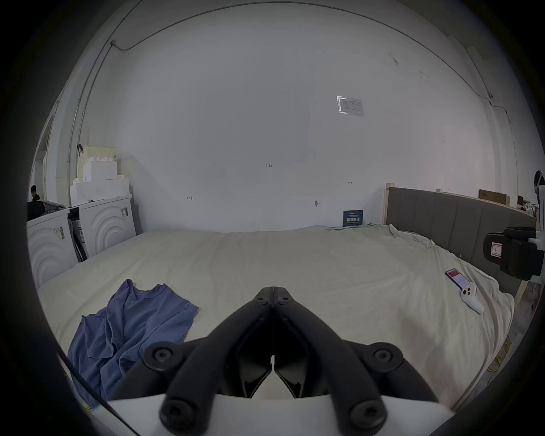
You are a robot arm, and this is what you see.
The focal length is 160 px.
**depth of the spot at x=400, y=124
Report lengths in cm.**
98 centimeters

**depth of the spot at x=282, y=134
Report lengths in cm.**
105 centimeters

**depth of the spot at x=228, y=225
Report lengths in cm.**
120 centimeters

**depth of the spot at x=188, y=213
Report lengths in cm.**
119 centimeters

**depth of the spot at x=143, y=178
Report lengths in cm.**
113 centimeters

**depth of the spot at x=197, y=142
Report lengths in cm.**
107 centimeters

